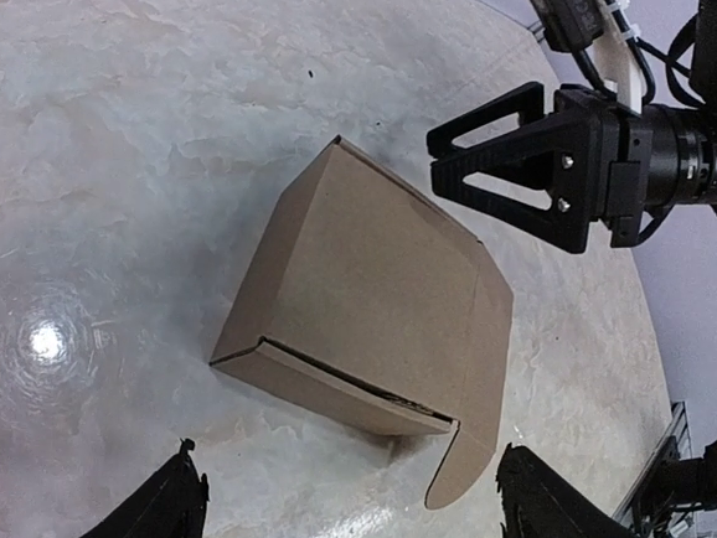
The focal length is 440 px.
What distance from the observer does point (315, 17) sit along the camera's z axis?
32.6 cm

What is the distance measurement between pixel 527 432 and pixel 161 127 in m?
0.34

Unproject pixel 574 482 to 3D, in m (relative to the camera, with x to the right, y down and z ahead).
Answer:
(0.200, 0.197, 0.338)

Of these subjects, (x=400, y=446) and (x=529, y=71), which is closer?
(x=400, y=446)

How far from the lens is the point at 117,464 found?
0.513 feet

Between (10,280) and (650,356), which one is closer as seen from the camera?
(10,280)

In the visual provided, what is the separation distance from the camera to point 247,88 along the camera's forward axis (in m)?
0.26

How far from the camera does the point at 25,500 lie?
12.7cm

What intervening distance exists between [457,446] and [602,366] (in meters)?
0.33

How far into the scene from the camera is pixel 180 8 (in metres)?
0.25

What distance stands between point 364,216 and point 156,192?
4.22 inches

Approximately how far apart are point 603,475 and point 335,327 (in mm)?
383

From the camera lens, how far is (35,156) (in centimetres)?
17.0

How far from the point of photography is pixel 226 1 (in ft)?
0.90

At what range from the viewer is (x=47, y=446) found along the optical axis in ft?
0.46

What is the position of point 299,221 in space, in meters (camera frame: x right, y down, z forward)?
(-0.025, -0.020, 0.183)

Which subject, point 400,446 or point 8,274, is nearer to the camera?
point 8,274

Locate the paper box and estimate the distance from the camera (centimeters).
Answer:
[369, 314], 18.1 centimeters
